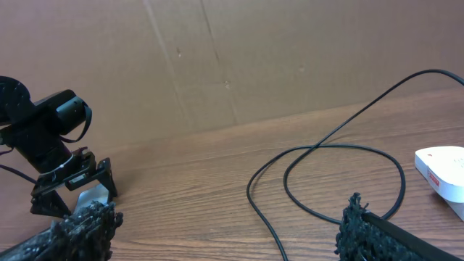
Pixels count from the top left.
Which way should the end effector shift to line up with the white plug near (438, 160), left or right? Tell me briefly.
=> It's right for the white plug near (438, 160).
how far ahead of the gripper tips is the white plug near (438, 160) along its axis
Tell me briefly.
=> 18.2 centimeters ahead.
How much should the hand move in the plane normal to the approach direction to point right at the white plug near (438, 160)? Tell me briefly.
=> It's 26.3 centimeters right and 8.7 centimeters down.
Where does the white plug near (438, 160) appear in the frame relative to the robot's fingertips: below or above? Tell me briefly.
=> The white plug near (438, 160) appears above the robot's fingertips in the frame.
